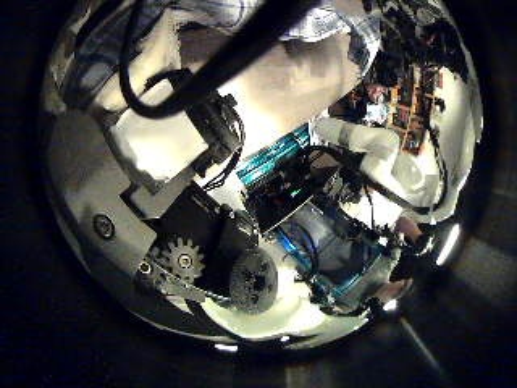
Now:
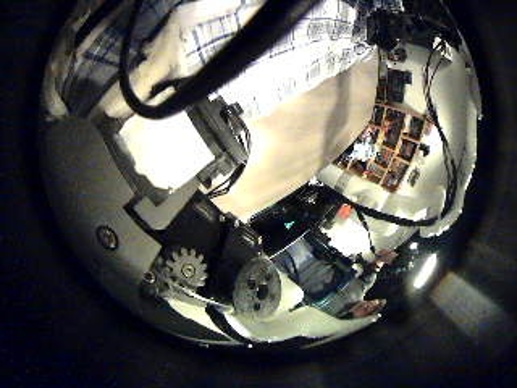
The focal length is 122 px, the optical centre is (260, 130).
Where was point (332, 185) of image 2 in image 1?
[334, 140]
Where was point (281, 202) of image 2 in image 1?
[280, 167]
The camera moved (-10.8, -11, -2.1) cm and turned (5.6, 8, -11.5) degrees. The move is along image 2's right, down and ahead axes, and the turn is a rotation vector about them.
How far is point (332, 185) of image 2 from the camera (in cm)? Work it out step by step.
Same point in image 1: (334, 140)
Lens distortion: too large to triangulate
Estimated depth ≈ 45.0 cm
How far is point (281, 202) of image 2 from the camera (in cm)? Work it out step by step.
Same point in image 1: (280, 167)
Lens distortion: too large to triangulate
Estimated depth ≈ 46.0 cm
